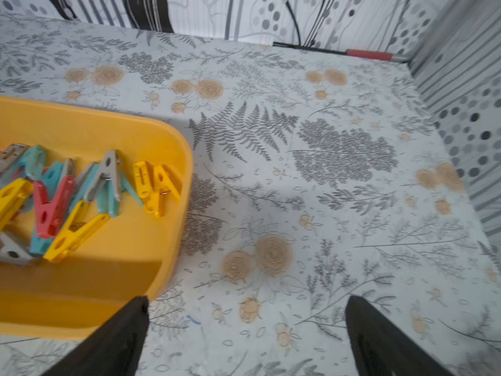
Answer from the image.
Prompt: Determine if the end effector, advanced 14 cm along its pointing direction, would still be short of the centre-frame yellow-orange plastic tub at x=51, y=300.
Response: No.

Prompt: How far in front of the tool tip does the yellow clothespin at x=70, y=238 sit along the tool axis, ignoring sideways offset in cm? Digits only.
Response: 9.3

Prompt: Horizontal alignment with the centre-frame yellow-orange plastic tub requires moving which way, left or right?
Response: left

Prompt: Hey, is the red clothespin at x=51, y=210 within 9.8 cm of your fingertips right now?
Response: No.

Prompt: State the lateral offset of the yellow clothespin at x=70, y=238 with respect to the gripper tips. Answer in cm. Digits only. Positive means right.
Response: -16.8

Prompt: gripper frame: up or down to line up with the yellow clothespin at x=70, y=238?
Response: down

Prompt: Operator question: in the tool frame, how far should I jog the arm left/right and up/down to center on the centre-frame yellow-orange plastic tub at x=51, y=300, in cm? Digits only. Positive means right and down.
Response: -17.2, 7.6

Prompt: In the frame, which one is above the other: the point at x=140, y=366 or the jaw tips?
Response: The jaw tips.

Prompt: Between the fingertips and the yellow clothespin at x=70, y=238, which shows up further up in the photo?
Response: The yellow clothespin at x=70, y=238.

